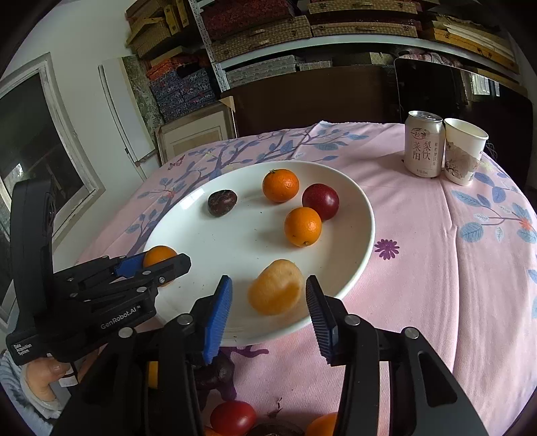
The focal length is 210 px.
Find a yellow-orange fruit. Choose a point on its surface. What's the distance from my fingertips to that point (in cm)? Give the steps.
Where the fingertips would meet: at (271, 285), depth ≈ 12.9 cm
Yellow-orange fruit: at (276, 287), depth ≈ 13.6 cm
Ahead = object depth - fingertip depth = 13.6 - 12.9 = 0.7 cm
Right of the fingertips ≈ 0.3 cm
Down from the fingertips ≈ 0.3 cm
Total distance = sqrt(ahead^2 + right^2 + down^2) = sqrt(0.7^2 + 0.3^2 + 0.3^2) = 0.8 cm
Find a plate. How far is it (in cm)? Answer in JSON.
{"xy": [218, 241], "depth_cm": 24.0}
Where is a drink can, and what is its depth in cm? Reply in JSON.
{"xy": [423, 148], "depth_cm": 20.7}
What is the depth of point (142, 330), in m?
0.174
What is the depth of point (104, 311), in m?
0.077
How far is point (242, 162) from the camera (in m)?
0.406
